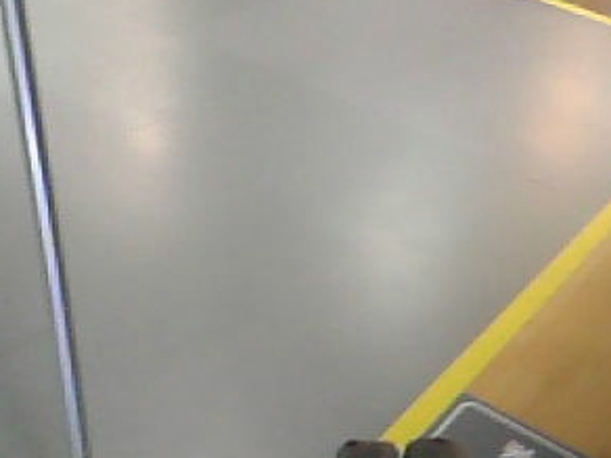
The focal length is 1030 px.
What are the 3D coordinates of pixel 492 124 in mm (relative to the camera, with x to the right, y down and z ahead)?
(498, -280, 2728)

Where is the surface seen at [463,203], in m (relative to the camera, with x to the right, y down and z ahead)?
(0.369, -0.059, 2.397)

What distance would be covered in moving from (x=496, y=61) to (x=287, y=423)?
165.1 centimetres

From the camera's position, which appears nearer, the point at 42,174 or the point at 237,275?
the point at 42,174

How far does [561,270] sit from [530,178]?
0.38 metres

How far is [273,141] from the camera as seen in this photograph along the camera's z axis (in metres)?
2.57

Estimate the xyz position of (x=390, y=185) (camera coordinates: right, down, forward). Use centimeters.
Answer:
(20.1, -10.5, 244.5)

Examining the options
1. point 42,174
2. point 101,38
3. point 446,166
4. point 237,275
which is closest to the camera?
point 42,174

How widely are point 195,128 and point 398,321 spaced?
0.86 m

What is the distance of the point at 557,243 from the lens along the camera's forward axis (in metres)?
2.28

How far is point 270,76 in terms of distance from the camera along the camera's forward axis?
287.8 cm

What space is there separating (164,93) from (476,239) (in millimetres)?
959

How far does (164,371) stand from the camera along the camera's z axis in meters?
1.87

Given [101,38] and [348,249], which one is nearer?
[348,249]

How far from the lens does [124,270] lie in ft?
6.90

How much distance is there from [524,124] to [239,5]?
40.79 inches

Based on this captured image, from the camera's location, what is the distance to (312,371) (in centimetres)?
188.8

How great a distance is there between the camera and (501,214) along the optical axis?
7.761 feet

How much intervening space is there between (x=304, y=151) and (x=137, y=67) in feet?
1.95

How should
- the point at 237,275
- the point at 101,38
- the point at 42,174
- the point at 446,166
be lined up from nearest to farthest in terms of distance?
the point at 42,174, the point at 237,275, the point at 446,166, the point at 101,38

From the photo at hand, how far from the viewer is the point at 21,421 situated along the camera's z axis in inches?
68.59

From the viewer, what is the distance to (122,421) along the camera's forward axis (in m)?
1.76

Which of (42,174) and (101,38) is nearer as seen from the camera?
(42,174)
